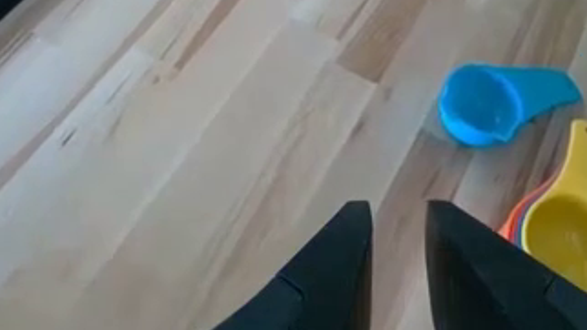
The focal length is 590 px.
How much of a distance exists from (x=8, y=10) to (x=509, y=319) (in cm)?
48.8

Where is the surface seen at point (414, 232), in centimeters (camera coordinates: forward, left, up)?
(40.3, -8.4, -4.6)

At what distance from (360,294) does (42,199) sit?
0.371 metres

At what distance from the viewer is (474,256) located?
0.080m

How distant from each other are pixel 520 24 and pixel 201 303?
0.346 meters

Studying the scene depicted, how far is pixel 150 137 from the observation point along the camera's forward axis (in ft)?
1.399

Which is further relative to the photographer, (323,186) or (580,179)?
(323,186)

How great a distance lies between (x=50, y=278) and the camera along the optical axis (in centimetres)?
38.1

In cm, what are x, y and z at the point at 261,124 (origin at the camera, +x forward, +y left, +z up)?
(43.5, 2.2, 3.0)

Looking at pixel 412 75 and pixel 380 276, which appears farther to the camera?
pixel 412 75

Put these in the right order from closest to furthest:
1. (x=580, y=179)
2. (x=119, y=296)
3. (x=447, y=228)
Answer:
(x=447, y=228)
(x=580, y=179)
(x=119, y=296)

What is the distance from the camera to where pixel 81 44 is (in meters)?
0.459

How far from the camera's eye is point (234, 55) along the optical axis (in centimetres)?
46.0

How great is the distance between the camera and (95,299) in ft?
1.236

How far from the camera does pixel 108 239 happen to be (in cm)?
39.3

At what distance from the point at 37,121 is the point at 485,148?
324 millimetres

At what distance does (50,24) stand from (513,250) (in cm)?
45.6

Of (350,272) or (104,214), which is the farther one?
(104,214)

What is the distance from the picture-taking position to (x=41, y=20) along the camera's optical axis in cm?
46.6

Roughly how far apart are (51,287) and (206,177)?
0.377 ft

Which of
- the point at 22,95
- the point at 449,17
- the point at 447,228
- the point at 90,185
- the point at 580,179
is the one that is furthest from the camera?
the point at 449,17

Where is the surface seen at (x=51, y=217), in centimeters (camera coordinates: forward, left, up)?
(39.8, 15.4, -3.3)

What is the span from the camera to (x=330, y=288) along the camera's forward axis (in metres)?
0.072
